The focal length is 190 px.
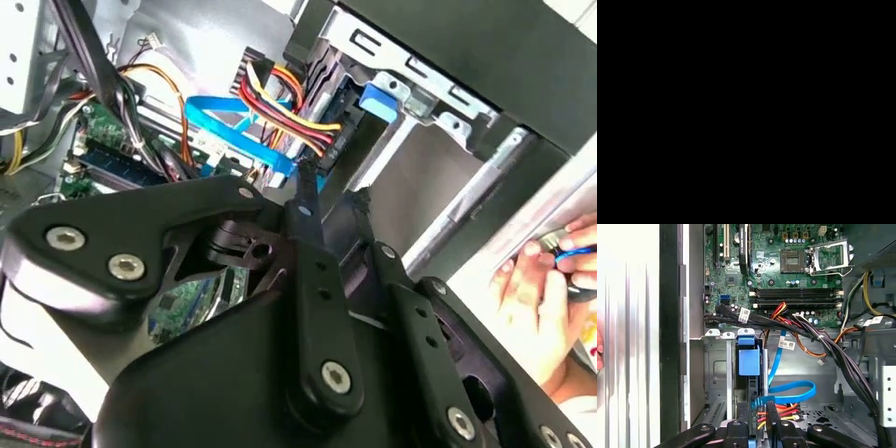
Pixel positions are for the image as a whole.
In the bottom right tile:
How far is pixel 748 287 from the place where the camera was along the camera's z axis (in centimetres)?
33.0

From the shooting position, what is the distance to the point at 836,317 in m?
0.326

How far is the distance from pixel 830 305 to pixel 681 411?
0.277 meters

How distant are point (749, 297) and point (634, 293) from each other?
8.76 inches

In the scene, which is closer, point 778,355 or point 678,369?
point 678,369

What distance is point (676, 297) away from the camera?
6.84 inches

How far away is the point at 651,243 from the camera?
355 mm

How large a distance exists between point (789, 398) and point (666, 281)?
0.166 meters

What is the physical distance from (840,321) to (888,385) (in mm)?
163

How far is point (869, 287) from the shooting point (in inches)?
13.17

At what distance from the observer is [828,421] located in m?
0.289

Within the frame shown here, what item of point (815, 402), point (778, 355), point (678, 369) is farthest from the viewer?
point (815, 402)

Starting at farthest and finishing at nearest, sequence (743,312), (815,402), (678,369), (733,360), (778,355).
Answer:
(815,402)
(778,355)
(743,312)
(733,360)
(678,369)

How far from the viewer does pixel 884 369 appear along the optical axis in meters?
0.182

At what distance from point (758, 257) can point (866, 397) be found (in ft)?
0.883

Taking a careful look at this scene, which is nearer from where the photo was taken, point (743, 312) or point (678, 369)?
point (678, 369)

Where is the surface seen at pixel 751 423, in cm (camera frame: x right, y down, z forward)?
(0.6, 8.6, 18.6)

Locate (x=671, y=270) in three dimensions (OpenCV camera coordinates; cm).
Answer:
(-6.9, -6.3, 17.4)

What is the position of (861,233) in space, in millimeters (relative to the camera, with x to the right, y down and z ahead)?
(176, -158, 278)

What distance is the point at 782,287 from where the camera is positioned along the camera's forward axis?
329 mm

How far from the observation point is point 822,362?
338 millimetres

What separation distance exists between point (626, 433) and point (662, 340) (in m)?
0.294

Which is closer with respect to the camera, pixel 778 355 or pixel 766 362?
pixel 766 362
